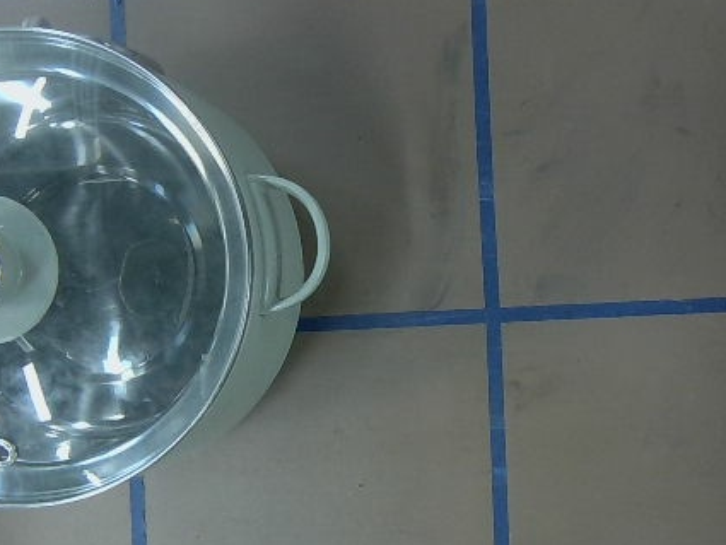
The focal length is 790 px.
> For this image, determine the depth of the lid at [103, 293]. Give it in centimeters. A rough figure will do. Tell me briefly.
Roughly 45 cm.
> From this vantage point, how far off is the surface at [388, 16] in centimeters? A rough figure will do. Tell me briefly.
53 cm, roughly.
> Say the depth of the surface at [503, 344]. Give it in centimeters. A rough figure will do. Tell me briefly.
About 52 cm.
> the depth at the surface at [356, 255] in centimeters? A rough figure will do. Tell me briefly.
About 53 cm.
